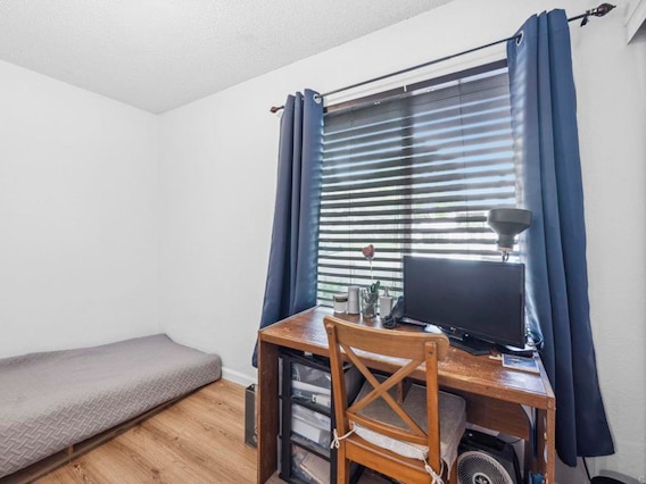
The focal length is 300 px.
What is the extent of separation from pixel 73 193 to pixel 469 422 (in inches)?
126

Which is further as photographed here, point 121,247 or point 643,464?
point 121,247

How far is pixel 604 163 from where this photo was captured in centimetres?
136

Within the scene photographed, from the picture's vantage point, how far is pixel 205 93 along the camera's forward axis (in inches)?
102

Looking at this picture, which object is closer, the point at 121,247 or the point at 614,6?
the point at 614,6

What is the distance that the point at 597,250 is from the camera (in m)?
1.37

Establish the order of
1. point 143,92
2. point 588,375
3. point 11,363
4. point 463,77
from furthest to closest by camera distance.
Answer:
point 143,92
point 11,363
point 463,77
point 588,375

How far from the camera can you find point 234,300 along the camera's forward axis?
2475 mm

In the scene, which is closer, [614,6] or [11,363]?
[614,6]

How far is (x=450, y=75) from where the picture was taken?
1.66 m

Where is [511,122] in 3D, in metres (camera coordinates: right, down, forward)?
(0.91, -0.58, 1.51)

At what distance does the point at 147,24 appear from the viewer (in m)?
1.72

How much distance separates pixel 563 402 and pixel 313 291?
129 cm

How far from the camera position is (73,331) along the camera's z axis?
7.95 feet

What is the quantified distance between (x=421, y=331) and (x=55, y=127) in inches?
121

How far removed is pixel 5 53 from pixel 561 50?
330 centimetres

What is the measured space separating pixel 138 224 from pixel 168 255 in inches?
16.3

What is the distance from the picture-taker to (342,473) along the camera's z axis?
3.91 feet

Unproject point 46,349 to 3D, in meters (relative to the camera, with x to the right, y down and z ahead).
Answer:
(-2.19, 0.85, 2.28)

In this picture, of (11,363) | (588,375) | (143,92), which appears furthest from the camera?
(143,92)

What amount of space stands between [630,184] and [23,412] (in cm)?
306

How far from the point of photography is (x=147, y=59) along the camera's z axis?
2073 mm

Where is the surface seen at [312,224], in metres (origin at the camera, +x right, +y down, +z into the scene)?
(-0.07, -0.11, 1.92)
